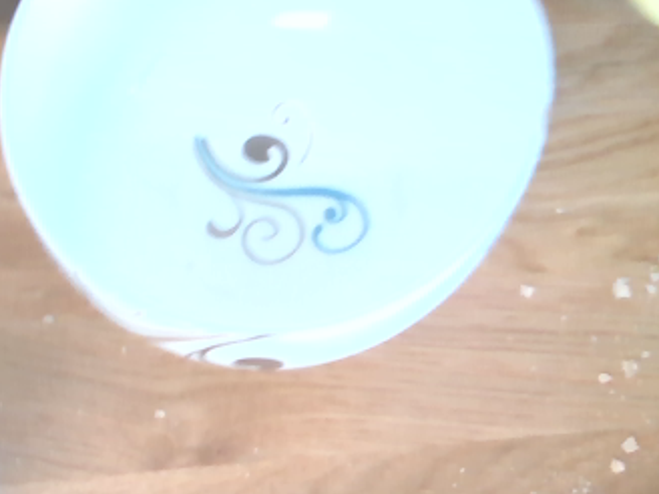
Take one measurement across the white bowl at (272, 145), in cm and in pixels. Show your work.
Physical size ~ 13.0 cm
Opposite edges: (7, 155), (539, 155)
Size in pixels = 539 - 7 = 532 px
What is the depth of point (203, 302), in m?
0.346
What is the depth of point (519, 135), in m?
0.303
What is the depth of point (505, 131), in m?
0.314
